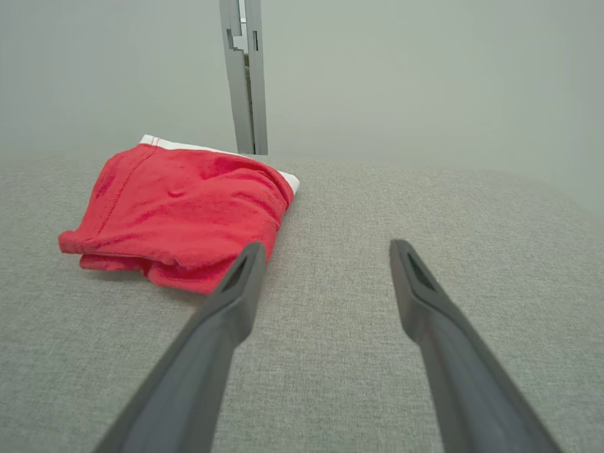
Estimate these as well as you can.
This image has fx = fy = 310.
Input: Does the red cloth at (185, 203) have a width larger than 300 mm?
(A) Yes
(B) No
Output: (B)
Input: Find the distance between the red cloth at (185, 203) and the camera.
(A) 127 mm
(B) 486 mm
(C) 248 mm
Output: (C)
